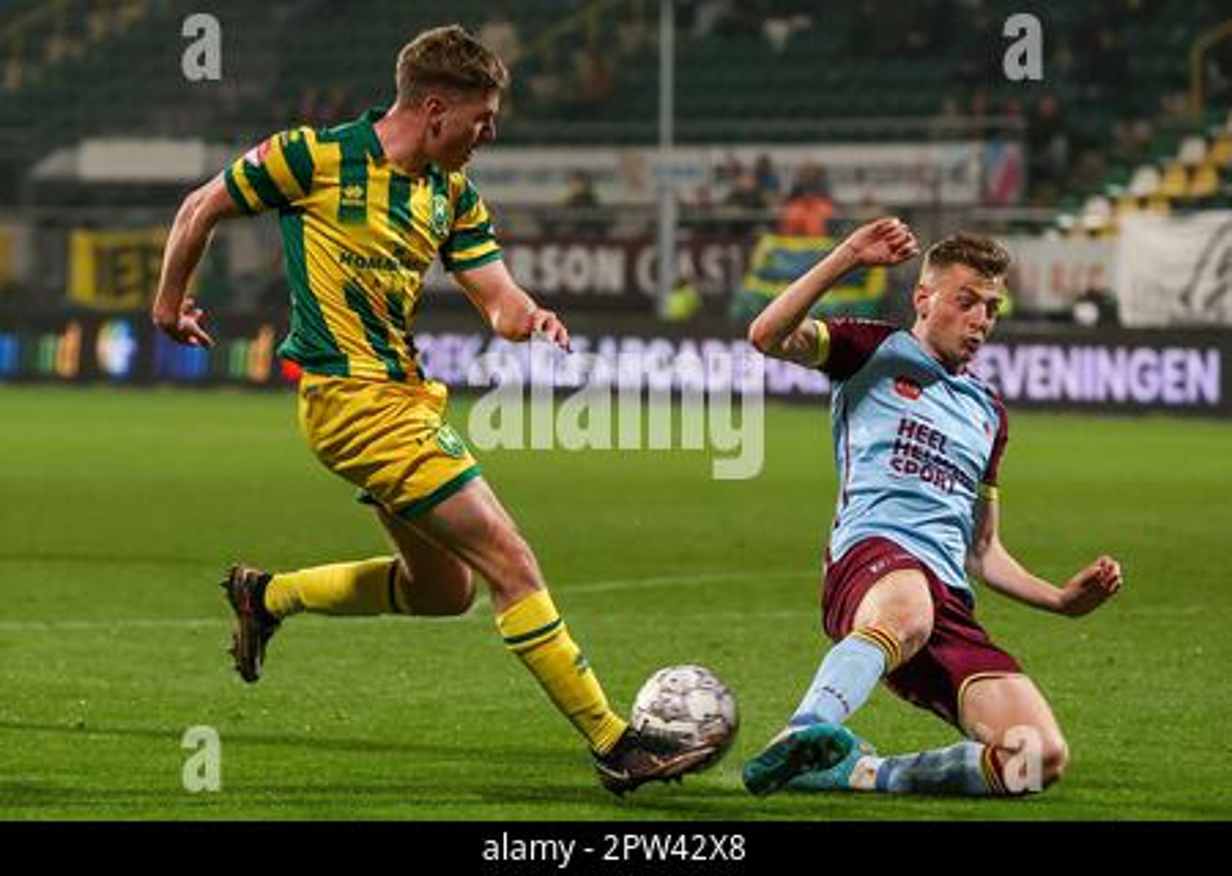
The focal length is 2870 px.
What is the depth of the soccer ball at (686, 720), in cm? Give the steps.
Edge pixels: (641, 686), (734, 740)
Physical span: about 29.6 cm
Span in pixels = sqrt((734 - 641)^2 + (740 - 686)^2) = 108 px
Distance = focal length * physical span / span in pixels = 2870 * 29.6 / 108 = 786.6 cm
